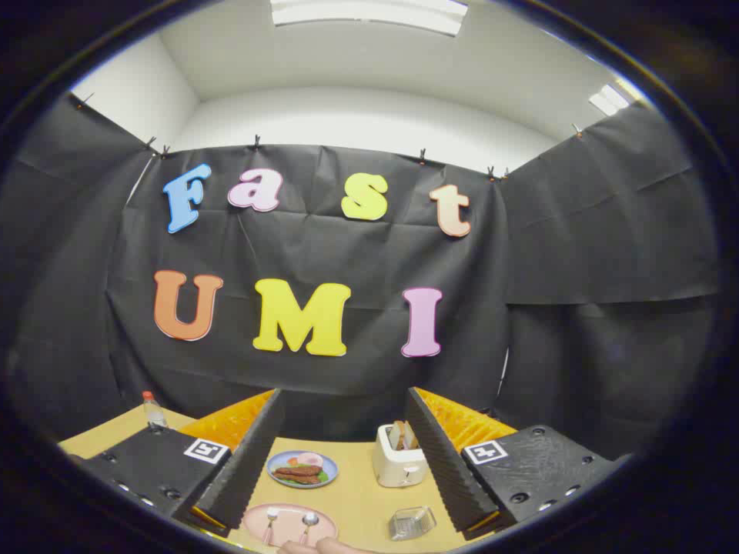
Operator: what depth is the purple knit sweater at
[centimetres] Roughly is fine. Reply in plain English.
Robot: This photo doesn't show any purple knit sweater.
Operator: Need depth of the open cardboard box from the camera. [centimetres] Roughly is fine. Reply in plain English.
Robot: There isn't an open cardboard box in this view.
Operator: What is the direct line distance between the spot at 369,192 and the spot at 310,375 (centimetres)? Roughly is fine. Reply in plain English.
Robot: The distance is about 85 centimetres.
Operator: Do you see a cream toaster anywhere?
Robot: Yes.
